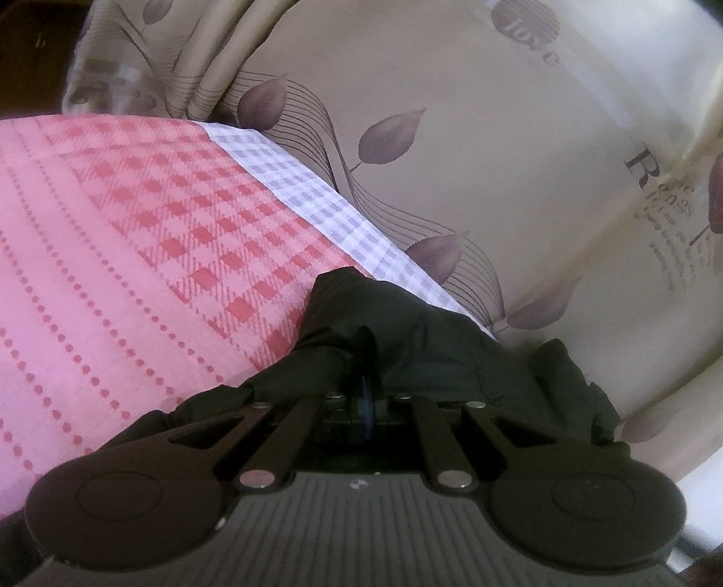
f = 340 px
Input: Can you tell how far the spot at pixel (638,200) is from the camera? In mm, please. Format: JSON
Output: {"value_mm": 258}
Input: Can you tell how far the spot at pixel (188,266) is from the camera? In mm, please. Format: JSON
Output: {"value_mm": 162}
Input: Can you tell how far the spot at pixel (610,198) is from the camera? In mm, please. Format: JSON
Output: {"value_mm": 278}
